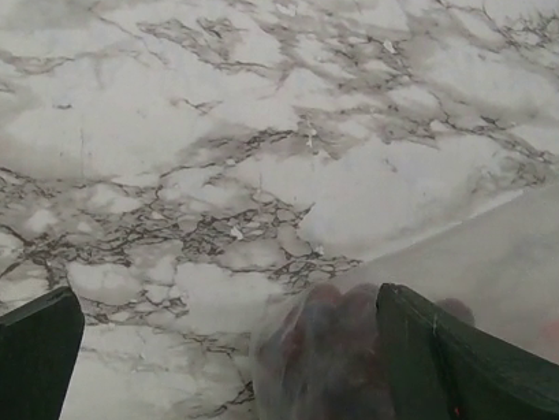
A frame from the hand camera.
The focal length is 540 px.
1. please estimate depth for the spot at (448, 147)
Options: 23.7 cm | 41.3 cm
41.3 cm
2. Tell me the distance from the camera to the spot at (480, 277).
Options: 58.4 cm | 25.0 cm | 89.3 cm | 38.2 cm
38.2 cm
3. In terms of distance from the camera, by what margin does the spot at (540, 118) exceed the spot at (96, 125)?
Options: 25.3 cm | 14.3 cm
14.3 cm
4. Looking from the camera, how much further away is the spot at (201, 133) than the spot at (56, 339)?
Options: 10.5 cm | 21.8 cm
21.8 cm
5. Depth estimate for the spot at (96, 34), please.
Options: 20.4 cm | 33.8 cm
33.8 cm
